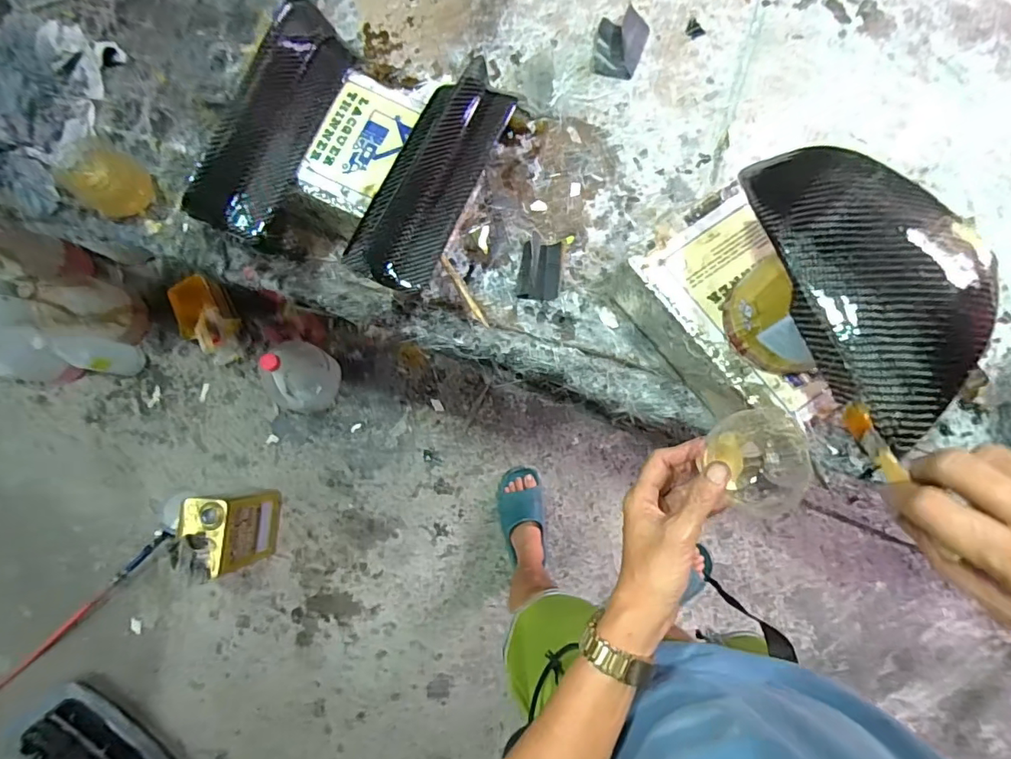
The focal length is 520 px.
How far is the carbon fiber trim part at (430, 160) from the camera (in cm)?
55.5
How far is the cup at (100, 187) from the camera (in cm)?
66.8
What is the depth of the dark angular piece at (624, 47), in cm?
67.2
